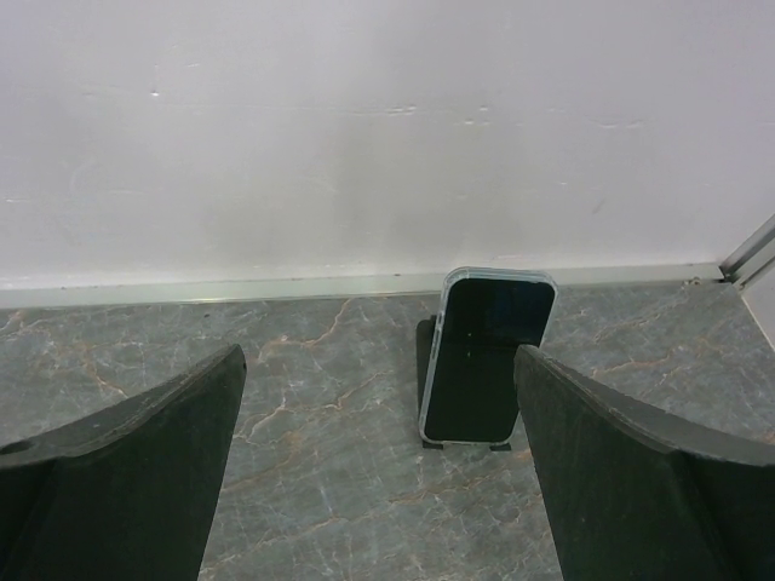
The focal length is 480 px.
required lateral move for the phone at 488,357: right
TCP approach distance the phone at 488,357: 97mm
